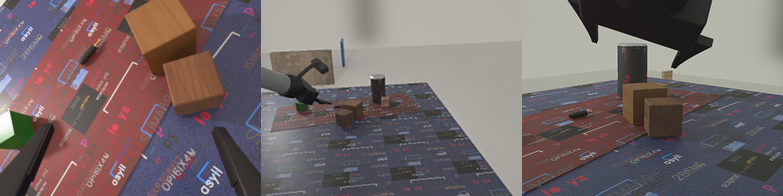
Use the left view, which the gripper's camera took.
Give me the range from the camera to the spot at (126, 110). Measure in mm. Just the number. 253
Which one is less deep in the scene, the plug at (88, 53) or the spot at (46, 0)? plug at (88, 53)
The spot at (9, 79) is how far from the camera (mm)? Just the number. 338
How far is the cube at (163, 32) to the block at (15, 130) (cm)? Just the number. 22.1
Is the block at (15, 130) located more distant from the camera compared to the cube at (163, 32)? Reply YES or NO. YES
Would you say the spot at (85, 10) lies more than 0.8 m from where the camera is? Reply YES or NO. NO
